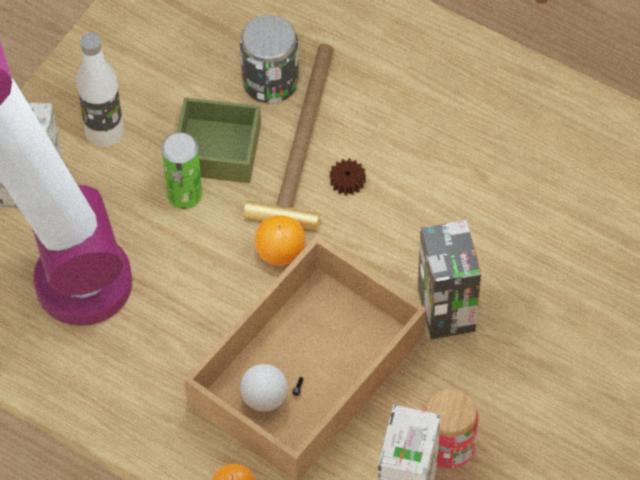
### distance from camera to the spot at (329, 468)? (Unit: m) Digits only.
3.23

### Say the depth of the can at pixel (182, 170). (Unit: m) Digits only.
3.36

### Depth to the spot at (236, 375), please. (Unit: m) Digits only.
3.30

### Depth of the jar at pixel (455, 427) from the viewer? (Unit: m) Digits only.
3.13

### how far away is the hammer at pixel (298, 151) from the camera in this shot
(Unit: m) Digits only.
3.48

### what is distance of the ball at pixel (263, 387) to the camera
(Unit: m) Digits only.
3.22

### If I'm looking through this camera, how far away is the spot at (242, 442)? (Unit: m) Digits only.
3.24

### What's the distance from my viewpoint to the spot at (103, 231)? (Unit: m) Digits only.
3.24

